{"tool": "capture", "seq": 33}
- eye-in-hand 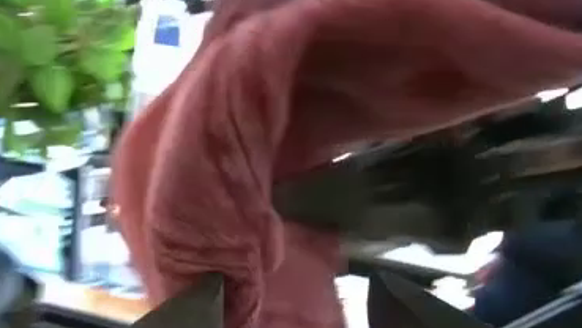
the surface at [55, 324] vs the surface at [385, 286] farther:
the surface at [55, 324]
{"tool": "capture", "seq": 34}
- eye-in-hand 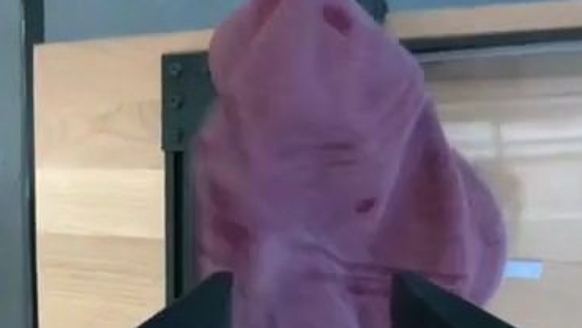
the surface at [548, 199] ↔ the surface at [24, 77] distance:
1.307 meters
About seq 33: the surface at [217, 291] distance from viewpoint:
0.093 meters
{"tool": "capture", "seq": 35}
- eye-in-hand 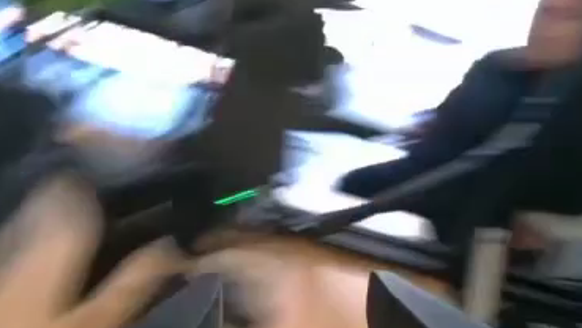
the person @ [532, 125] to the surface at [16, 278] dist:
0.640 meters
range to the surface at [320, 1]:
0.331 meters
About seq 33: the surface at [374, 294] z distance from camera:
0.103 meters
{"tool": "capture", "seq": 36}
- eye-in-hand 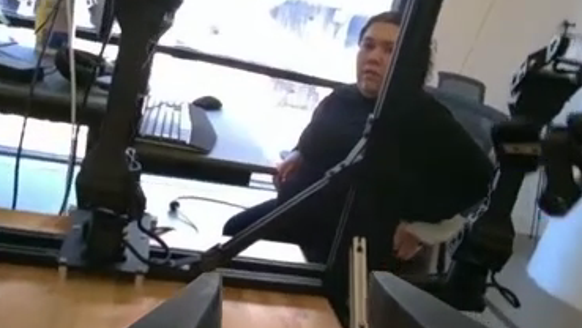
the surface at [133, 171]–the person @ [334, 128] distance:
0.826 meters
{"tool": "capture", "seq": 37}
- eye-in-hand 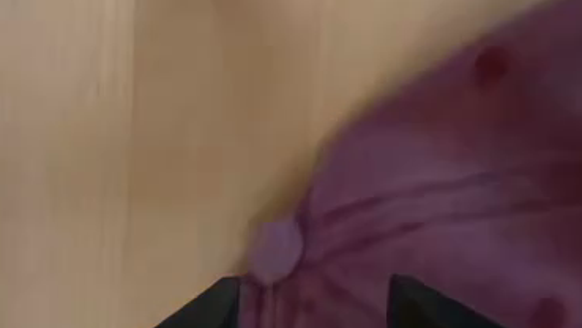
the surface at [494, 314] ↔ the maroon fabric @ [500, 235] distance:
0.020 meters
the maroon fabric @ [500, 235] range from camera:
0.136 meters
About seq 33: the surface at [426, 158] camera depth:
0.199 meters
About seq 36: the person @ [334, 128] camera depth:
1.434 meters
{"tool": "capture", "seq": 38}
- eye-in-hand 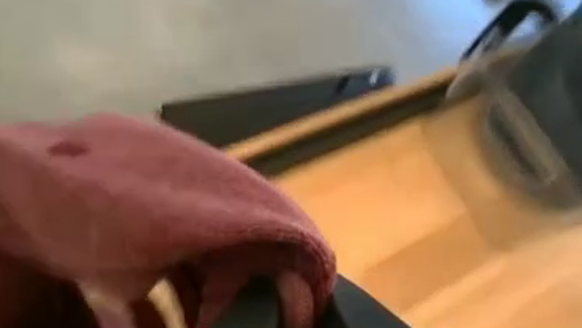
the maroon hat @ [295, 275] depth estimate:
0.096 meters
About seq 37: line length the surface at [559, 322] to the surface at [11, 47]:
0.152 meters
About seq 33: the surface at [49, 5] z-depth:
0.386 meters
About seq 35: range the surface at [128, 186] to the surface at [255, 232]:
0.461 meters
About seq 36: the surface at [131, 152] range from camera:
0.689 meters
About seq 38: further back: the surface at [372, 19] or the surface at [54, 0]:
the surface at [372, 19]
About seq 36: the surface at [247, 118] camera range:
1.594 meters
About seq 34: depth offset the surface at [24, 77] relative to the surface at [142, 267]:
0.935 meters
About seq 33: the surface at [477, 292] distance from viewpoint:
0.959 meters
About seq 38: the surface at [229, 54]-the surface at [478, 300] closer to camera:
the surface at [478, 300]
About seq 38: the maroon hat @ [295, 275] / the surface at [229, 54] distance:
1.547 meters
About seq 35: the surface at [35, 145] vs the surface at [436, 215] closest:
the surface at [35, 145]
